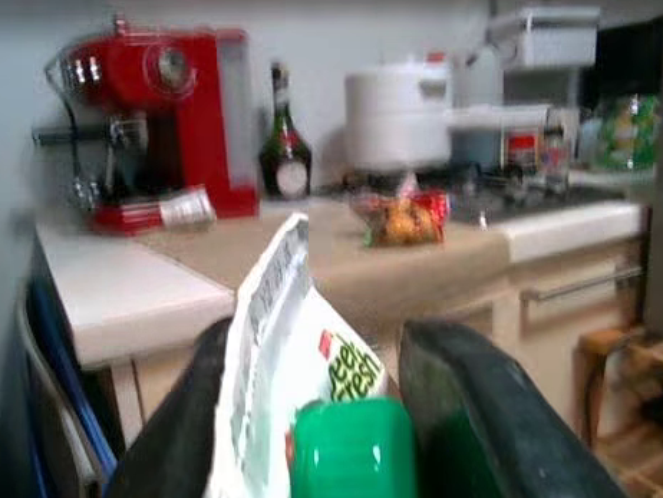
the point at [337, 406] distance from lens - 7.7 cm
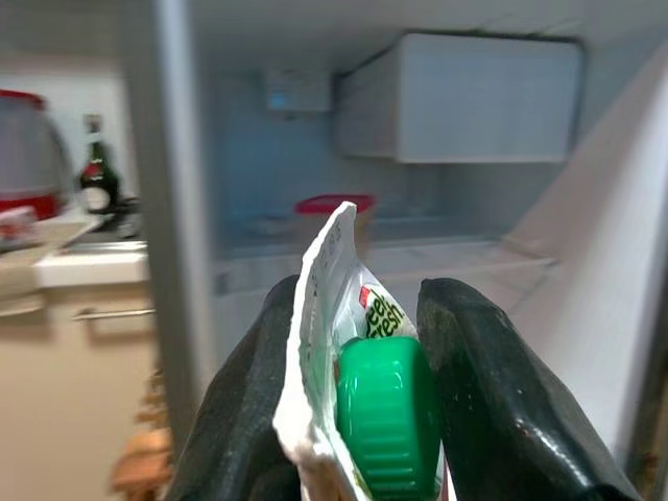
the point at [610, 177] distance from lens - 37.0 cm
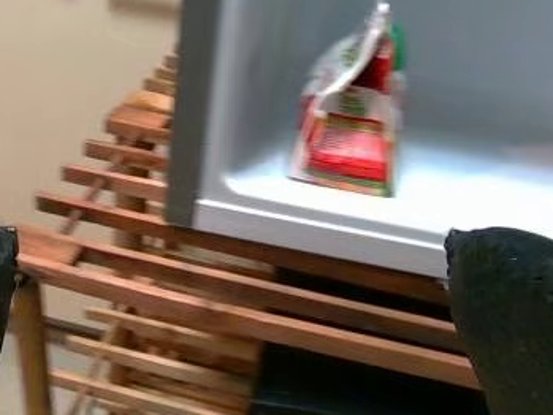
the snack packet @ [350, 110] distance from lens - 40.4 cm
